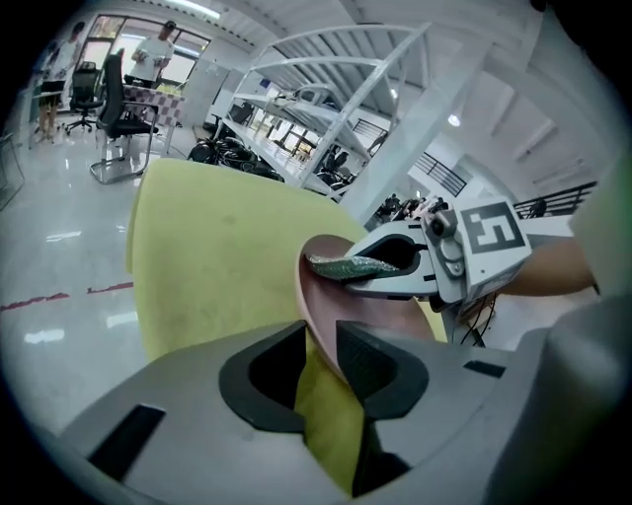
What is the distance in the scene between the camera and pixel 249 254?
0.542 ft

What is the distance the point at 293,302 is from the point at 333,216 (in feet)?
1.198

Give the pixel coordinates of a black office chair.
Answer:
(118, 104)

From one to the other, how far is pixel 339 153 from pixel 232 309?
562.4 centimetres

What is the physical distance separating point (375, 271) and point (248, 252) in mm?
147

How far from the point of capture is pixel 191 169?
8.05 inches

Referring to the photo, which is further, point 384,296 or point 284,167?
point 284,167

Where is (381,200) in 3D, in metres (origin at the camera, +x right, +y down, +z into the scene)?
(0.510, -0.406, 1.134)

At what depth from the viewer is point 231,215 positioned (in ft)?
0.633

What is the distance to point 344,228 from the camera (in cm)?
44.7

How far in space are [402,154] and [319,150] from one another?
0.623 meters

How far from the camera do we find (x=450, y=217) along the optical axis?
0.119m

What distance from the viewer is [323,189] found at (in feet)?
3.508

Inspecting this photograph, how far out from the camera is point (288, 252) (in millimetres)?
212

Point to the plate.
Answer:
[325,297]

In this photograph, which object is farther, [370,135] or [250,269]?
[370,135]

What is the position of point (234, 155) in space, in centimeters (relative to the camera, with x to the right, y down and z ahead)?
(-104.7, -118.2, 152.3)

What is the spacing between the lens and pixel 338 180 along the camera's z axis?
63.00 inches

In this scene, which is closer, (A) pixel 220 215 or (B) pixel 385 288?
(B) pixel 385 288
